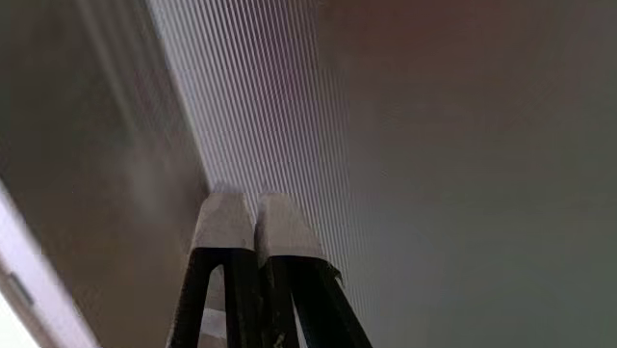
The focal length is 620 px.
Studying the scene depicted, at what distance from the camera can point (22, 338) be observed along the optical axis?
1.357 meters

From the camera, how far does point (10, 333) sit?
1.347 meters

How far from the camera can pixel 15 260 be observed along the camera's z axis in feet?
3.924

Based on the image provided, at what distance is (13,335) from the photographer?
1.357 metres

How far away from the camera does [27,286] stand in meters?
1.260
